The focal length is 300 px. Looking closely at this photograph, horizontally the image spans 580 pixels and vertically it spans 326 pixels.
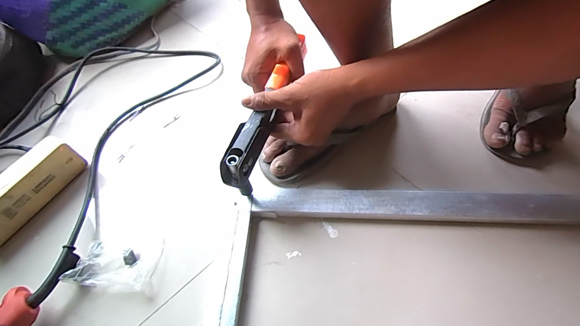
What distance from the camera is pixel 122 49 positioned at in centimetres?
61.4

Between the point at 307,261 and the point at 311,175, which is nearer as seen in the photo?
the point at 307,261

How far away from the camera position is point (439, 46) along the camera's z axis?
0.247 meters

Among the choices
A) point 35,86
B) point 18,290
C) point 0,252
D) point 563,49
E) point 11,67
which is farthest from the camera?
point 35,86

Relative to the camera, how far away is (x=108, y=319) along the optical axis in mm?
345

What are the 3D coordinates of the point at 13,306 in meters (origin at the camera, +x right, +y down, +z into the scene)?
(-0.298, 0.155, 0.319)

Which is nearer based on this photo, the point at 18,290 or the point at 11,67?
the point at 18,290

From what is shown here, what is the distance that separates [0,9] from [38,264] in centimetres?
48.6

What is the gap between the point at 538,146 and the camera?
0.415 metres

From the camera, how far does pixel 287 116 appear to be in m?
0.384

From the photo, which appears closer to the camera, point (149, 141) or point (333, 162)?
point (333, 162)

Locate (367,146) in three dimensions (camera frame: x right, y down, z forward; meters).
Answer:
(0.119, -0.026, 0.453)

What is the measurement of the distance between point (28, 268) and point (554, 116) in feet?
2.505

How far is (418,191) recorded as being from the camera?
0.386 m

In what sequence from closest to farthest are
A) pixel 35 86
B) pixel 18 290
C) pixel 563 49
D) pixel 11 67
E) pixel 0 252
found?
pixel 563 49 → pixel 18 290 → pixel 0 252 → pixel 11 67 → pixel 35 86

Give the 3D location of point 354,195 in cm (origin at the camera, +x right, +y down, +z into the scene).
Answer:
(8.5, 4.2, 38.9)

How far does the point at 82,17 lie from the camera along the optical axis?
58.0 cm

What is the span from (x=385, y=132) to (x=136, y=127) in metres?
0.415

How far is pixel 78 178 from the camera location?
45.8 centimetres

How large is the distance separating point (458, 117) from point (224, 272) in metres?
0.416

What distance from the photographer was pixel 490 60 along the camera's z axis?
0.227 m

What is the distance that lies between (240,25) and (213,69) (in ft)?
0.519

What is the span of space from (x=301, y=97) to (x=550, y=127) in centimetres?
36.6
